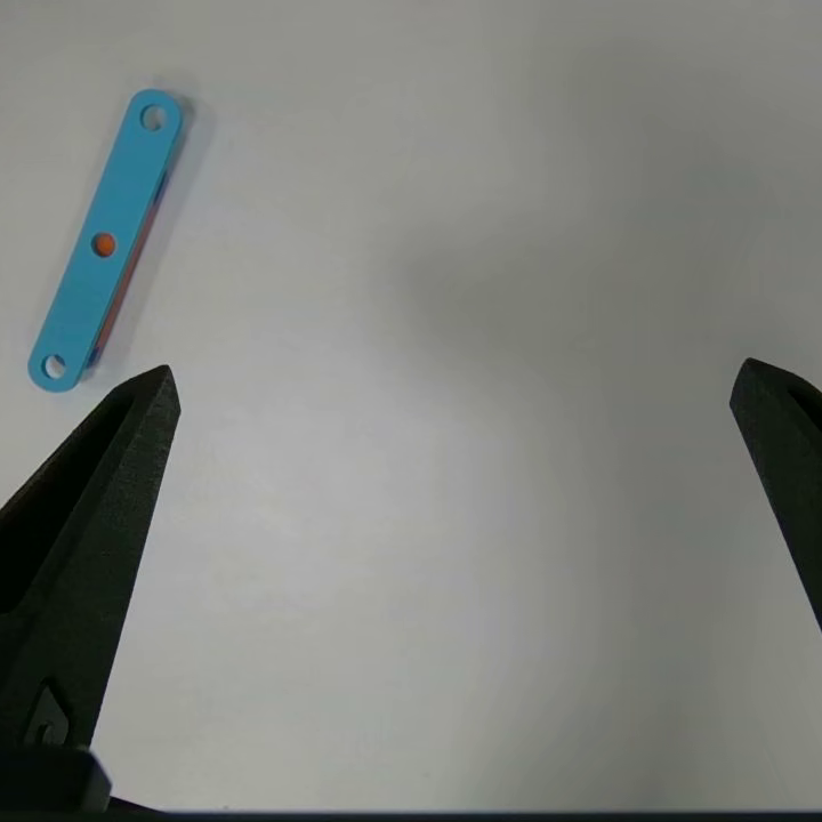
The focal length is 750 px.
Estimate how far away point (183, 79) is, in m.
0.28
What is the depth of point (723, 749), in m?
0.30
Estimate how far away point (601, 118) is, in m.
0.28
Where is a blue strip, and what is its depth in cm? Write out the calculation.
Position in the image: (136, 169)
Edge pixels: (49, 391), (165, 94)
Apparent size = √((165 - 49)² + (391 - 94)²) = 319 px
Real size ≈ 11.8 cm
Distance from the camera = focal length · real size / apparent size = 750 · 11.8 / 319 = 27.7 cm
